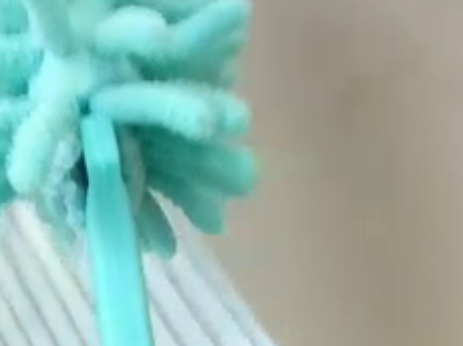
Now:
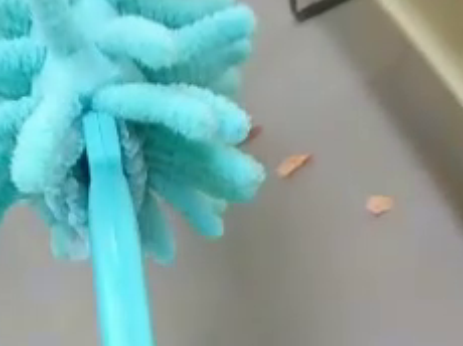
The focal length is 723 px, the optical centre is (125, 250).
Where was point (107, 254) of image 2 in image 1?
moved
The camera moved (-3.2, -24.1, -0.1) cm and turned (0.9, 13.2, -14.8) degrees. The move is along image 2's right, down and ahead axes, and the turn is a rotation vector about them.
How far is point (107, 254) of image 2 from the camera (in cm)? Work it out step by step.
Same point in image 1: it moved, so can't triangulate
Depth by eye ≈ 14.2 cm
